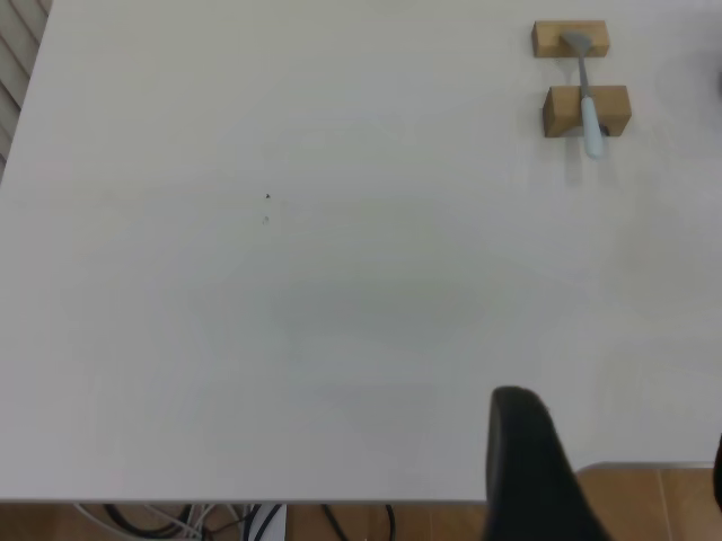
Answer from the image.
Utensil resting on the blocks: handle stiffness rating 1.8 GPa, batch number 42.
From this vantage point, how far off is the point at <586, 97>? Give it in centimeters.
55.4
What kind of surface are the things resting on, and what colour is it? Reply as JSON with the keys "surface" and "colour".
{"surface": "table", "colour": "white"}
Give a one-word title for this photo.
Workspace
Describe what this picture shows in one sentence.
A mostly bare white table is seen from above, with a small light-handled utensil laid across two wooden blocks near the top right and dark gripper parts at the lower right.
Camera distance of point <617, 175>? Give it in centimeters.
56.3
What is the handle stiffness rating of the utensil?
The utensil's handle stiffness rating is 1.8 GPa.
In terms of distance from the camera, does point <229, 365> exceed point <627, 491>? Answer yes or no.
No
